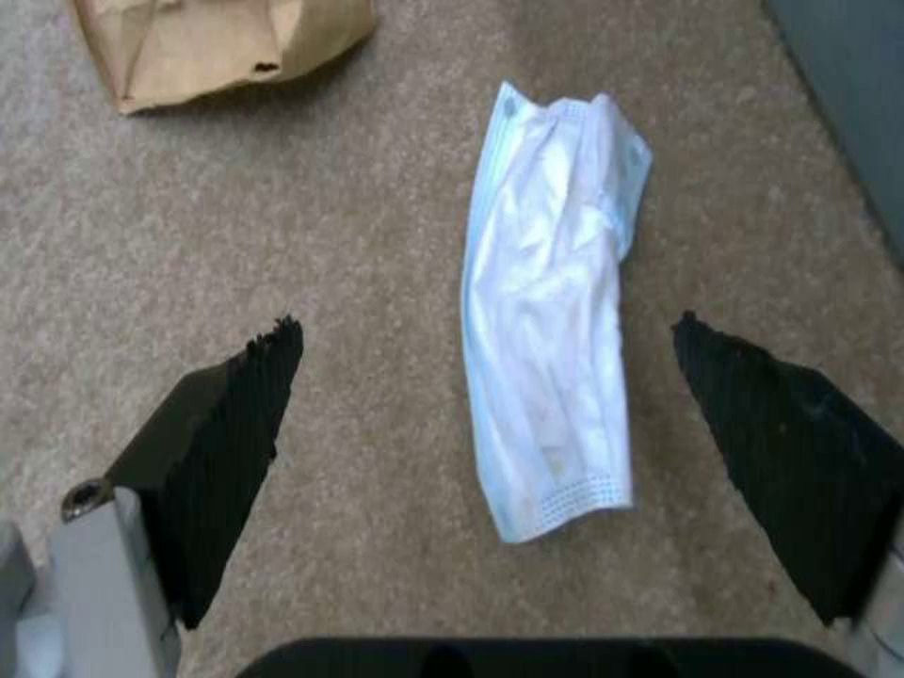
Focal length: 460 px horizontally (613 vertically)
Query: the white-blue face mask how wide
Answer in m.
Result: approx. 0.063 metres
